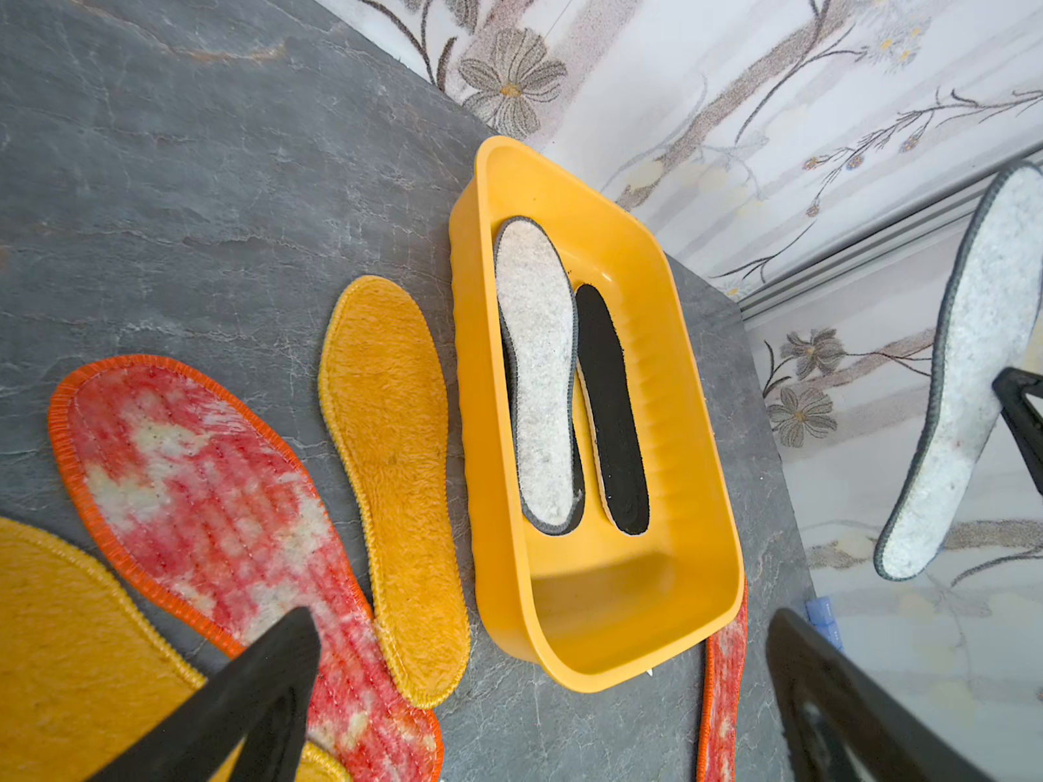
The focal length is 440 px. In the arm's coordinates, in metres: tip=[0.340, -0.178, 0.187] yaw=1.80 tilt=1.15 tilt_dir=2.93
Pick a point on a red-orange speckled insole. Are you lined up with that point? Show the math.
Red-orange speckled insole: at (194, 495)
Going straight down, the gripper lands at: (301, 639)
Error right in the picture ≈ -0.056 m
Error up in the picture ≈ 0.051 m
Picture right, in the arm's axes = (cos(yaw), sin(yaw)) = (cos(1.80), sin(1.80)) = (-0.227, 0.974)
Picture up, in the arm's axes = (-sin(yaw), cos(yaw)) = (-0.974, -0.227)
Move = error right × picture right + error up × picture up = -0.056 × (-0.227, 0.974) + 0.051 × (-0.974, -0.227) = (-0.037, -0.066) m
New position = tip + move = (0.340, -0.178) + (-0.037, -0.066) = (0.303, -0.244) m
Length of the move = √((-0.037)² + (-0.066)²) = 0.076 m
Lined up (within 0.02 m)? 0.076 ≥ 0.02, so no
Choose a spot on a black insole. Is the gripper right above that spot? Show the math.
Black insole: at (603, 370)
Going straight down, the gripper lands at: (301, 639)
Error right in the picture ≈ 0.211 m
Error up in the picture ≈ 0.210 m
Picture right, in the arm's axes = (cos(yaw), sin(yaw)) = (cos(1.80), sin(1.80)) = (-0.227, 0.974)
Picture up, in the arm's axes = (-sin(yaw), cos(yaw)) = (-0.974, -0.227)
Move = error right × picture right + error up × picture up = 0.211 × (-0.227, 0.974) + 0.210 × (-0.974, -0.227) = (-0.252, 0.158) m
New position = tip + move = (0.340, -0.178) + (-0.252, 0.158) = (0.088, -0.020) m
Length of the move = √((-0.252)² + 0.158²) = 0.297 m
Lined up (within 0.02 m)? 0.297 ≥ 0.02, so no
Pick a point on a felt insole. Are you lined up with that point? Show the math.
Felt insole: at (989, 307)
Going straight down, the gripper lands at: (301, 639)
Error right in the picture ≈ 0.246 m
Error up in the picture ≈ 0.154 m
Picture right, in the arm's axes = (cos(yaw), sin(yaw)) = (cos(1.80), sin(1.80)) = (-0.227, 0.974)
Picture up, in the arm's axes = (-sin(yaw), cos(yaw)) = (-0.974, -0.227)
Move = error right × picture right + error up × picture up = 0.246 × (-0.227, 0.974) + 0.154 × (-0.974, -0.227) = (-0.206, 0.205) m
New position = tip + move = (0.340, -0.178) + (-0.206, 0.205) = (0.134, 0.027) m
Length of the move = √((-0.206)² + 0.205²) = 0.291 m
Lined up (within 0.02 m)? 0.291 ≥ 0.02, so no
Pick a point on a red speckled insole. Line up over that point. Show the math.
Red speckled insole: at (729, 642)
Going straight down, the gripper lands at: (301, 639)
Error right in the picture ≈ 0.398 m
Error up in the picture ≈ -0.001 m
Picture right, in the arm's axes = (cos(yaw), sin(yaw)) = (cos(1.80), sin(1.80)) = (-0.227, 0.974)
Picture up, in the arm's axes = (-sin(yaw), cos(yaw)) = (-0.974, -0.227)
Move = error right × picture right + error up × picture up = 0.398 × (-0.227, 0.974) + (-0.001) × (-0.974, -0.227) = (-0.089, 0.388) m
New position = tip + move = (0.340, -0.178) + (-0.089, 0.388) = (0.251, 0.210) m
Length of the move = √((-0.089)² + 0.388²) = 0.398 m
Lined up to begin with (within 0.02 m)? 0.398 ≥ 0.02, so no
